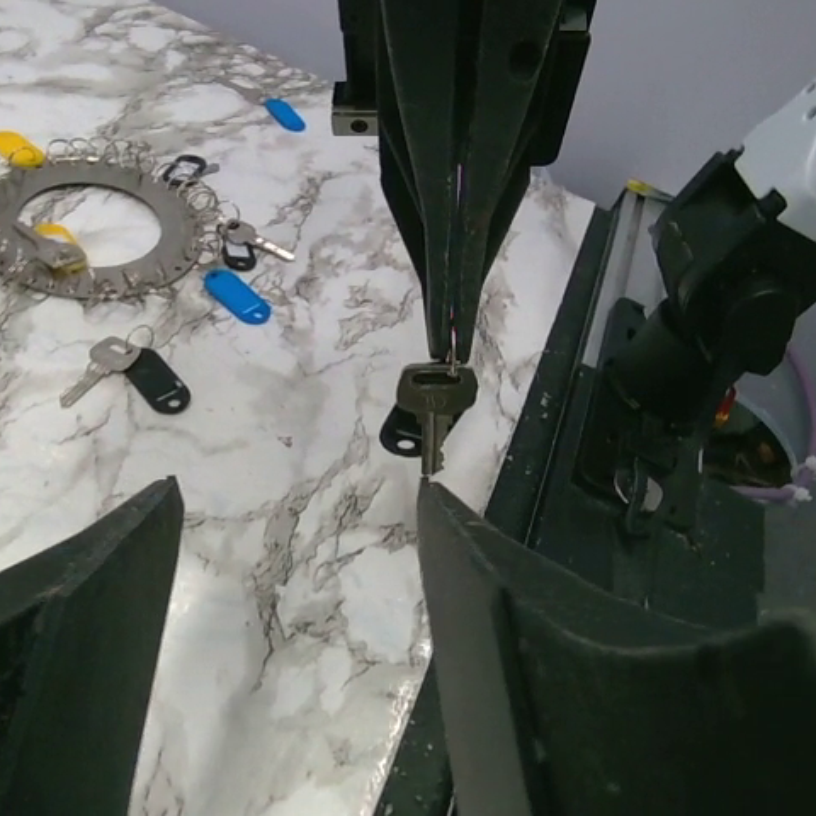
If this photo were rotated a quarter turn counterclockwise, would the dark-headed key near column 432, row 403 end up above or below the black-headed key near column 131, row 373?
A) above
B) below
A
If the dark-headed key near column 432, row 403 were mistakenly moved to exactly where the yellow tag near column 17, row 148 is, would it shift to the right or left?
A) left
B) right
A
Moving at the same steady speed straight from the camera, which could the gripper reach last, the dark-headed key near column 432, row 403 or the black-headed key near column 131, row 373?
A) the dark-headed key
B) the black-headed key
B
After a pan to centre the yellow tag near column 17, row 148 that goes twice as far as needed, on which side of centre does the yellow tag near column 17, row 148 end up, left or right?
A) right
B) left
A
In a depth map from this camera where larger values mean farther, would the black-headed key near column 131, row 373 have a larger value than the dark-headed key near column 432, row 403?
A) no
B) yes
B
